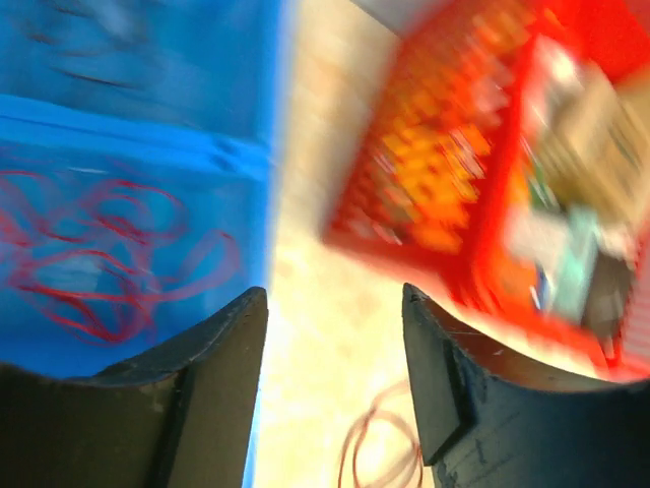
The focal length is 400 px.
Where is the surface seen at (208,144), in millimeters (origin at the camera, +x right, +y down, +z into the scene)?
(-76, -62, 248)

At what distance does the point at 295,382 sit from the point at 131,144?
28.1 centimetres

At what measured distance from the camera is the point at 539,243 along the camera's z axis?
1.311ft

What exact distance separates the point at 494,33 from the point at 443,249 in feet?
0.516

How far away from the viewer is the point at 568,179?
1.332 ft

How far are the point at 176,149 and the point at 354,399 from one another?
332mm

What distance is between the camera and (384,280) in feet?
1.503

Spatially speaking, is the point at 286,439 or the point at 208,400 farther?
the point at 286,439

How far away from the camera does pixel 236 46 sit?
1.152ft

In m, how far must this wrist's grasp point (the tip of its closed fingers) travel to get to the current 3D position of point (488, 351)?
0.072

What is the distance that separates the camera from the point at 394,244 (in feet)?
0.923

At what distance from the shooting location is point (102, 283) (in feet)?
1.042

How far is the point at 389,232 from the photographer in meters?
0.295

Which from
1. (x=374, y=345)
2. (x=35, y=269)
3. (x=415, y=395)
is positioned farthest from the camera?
(x=374, y=345)

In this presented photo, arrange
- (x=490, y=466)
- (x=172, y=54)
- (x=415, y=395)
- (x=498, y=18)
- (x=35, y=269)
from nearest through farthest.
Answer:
(x=490, y=466)
(x=415, y=395)
(x=498, y=18)
(x=35, y=269)
(x=172, y=54)

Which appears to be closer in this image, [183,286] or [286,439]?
[183,286]

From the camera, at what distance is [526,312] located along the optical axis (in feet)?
0.671

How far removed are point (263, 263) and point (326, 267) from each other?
0.156 metres

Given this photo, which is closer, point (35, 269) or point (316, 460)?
point (35, 269)

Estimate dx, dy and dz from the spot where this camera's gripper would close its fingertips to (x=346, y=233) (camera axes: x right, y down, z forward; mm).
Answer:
(14, -29, 215)

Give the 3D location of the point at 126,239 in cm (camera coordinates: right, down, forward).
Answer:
(-16.8, -0.4, 32.5)

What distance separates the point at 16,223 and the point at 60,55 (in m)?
0.130

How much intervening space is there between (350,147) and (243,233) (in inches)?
7.29

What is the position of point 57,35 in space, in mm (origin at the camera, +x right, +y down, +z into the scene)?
(-204, -157, 294)

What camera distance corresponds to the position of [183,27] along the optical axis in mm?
337

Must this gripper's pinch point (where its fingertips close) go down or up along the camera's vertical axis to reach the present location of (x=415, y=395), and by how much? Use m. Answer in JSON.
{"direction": "down", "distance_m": 0.027}

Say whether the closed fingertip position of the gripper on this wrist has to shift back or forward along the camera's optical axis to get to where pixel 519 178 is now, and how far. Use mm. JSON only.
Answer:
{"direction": "forward", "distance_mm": 52}
